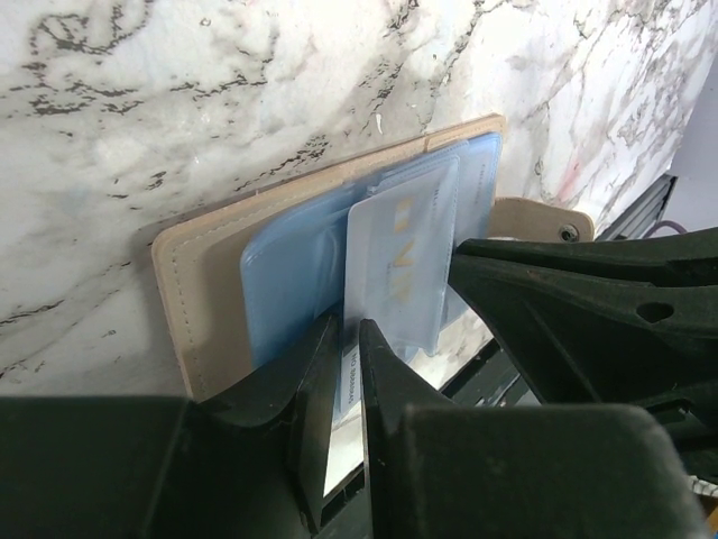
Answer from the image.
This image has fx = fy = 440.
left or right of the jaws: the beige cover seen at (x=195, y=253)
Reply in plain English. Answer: Horizontally, the beige cover seen at (x=195, y=253) is offset from the gripper to the left.
